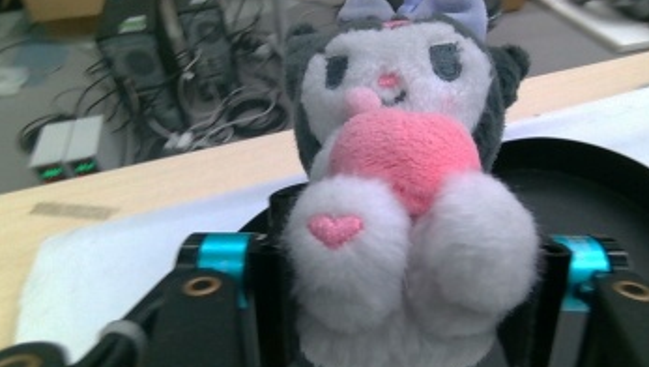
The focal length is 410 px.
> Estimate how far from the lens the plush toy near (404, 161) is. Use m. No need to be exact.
approx. 0.07 meters
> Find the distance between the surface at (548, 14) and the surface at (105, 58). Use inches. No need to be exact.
approx. 84 inches
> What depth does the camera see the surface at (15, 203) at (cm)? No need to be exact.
approx. 33 centimeters
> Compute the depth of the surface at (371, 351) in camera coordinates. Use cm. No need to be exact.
approx. 7 centimeters
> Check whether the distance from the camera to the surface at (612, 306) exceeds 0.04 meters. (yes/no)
yes
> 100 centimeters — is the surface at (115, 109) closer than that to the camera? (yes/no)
no
